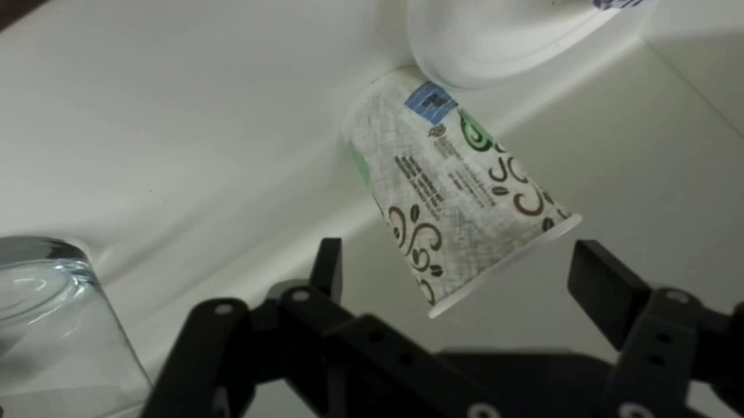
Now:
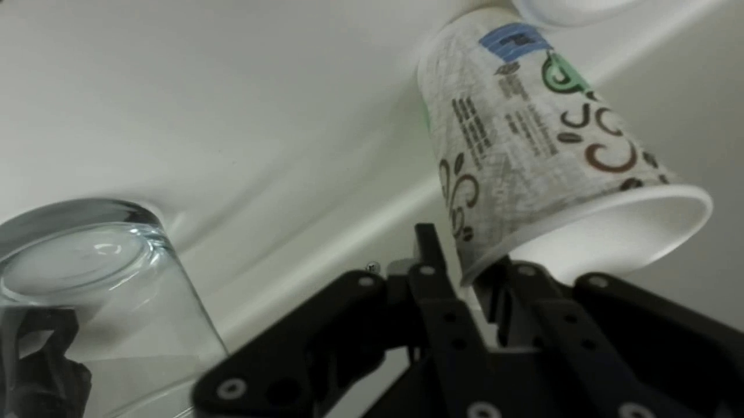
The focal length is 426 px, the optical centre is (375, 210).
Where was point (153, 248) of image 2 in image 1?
[78, 283]
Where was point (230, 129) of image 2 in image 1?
[162, 172]
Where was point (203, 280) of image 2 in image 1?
[129, 310]
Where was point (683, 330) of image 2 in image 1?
on the gripper
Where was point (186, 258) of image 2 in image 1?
[112, 289]
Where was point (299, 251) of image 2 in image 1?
[232, 279]
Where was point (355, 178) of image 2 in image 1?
[287, 212]
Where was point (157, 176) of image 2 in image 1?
[86, 214]
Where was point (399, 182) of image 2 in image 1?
[331, 214]
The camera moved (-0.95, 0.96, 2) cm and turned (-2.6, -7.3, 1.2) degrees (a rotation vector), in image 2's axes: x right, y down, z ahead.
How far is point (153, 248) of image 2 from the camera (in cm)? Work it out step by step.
Match in image 1: (78, 283)
Lens distortion: small
Corrected for the turn = (78, 283) rotated by (2.6, 7.3, -1.2) degrees = (155, 264)
Shift in y = 264 - 248 = 16 px
Pixels from centre = 264 - 210 = 54 px
Depth = (focal length * move down - pixels from centre * move ahead) / shift = (426 * 0.96 - 54 * 2) / 16 = (408.96 - 108) / 16 = 300.96 / 16 = 18.8 cm
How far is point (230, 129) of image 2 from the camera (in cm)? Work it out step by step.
Match in image 1: (162, 172)
Lens distortion: small
Corrected for the turn = (162, 172) rotated by (2.6, 7.3, -1.2) degrees = (224, 159)
Shift in y = 159 - 129 = 30 px
Pixels from centre = 159 - 210 = -51 px
Depth = (focal length * move down - pixels from centre * move ahead) / shift = (426 * 0.96 - (-51) * 2) / 30 = (408.96 - (-102)) / 30 = 510.96 / 30 = 17.0 cm
